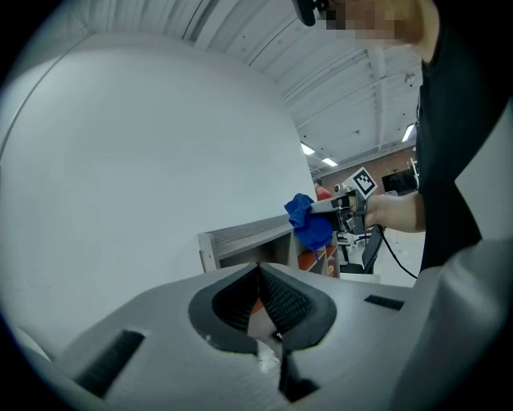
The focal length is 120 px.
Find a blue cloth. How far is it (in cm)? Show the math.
Position in the image: (313, 229)
Opposite edges: (294, 232), (317, 215)
Size in the image = sqrt((317 - 294)^2 + (232 - 215)^2) = 29 px
Real size: about 7.2 cm
Depth = focal length * real size / size in the image = 120 * 7.2 / 29 = 29.8 cm
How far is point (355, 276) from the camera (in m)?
0.721
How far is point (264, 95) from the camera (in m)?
0.859
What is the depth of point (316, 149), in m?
3.199
